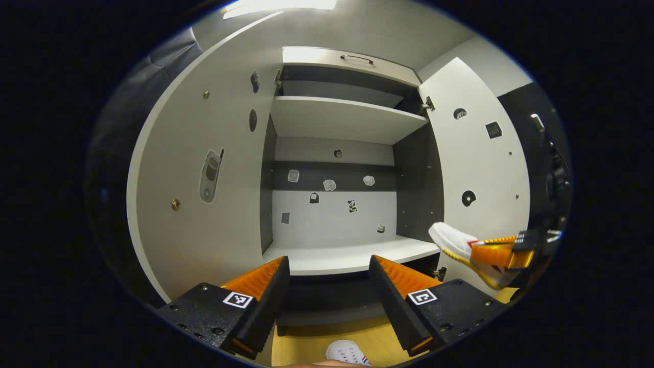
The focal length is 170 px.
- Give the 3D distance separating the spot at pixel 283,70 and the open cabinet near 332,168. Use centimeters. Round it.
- Approx. 44 centimeters.
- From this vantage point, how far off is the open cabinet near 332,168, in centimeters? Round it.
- Approx. 61 centimeters.
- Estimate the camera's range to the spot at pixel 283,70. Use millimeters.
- Approx. 376 millimeters.
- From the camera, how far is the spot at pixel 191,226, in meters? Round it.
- Approx. 0.08 meters.
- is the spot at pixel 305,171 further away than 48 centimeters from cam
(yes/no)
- Yes.
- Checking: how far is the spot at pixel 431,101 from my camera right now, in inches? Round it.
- Approx. 15 inches.
